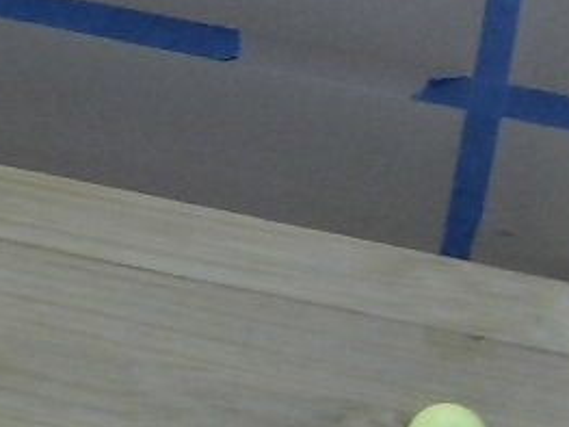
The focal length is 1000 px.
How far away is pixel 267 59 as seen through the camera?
0.922 feet

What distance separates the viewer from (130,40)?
0.277 metres

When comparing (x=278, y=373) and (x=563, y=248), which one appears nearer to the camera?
(x=278, y=373)

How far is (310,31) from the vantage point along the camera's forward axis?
11.12 inches

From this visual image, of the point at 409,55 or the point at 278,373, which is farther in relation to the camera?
the point at 409,55

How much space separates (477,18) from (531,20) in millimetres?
15

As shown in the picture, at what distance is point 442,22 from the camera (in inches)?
11.31

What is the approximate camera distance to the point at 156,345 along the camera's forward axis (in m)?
0.259

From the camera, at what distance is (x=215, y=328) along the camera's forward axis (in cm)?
26.1

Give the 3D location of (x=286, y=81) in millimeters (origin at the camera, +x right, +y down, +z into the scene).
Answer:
(1, -37, 281)

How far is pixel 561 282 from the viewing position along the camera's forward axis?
27.2cm

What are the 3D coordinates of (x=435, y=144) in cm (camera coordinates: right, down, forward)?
(4.2, -1.9, 28.7)

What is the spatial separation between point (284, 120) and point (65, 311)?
80 millimetres

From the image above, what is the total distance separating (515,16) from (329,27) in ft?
0.171

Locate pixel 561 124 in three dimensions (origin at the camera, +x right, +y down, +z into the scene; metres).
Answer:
(0.076, -0.025, 0.292)

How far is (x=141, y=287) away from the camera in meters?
0.259

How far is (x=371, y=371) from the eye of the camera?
0.265 metres

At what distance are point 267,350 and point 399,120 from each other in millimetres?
75

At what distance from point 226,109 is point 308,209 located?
3.6 cm

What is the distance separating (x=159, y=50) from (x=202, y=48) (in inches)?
0.48

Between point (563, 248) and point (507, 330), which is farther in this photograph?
point (563, 248)
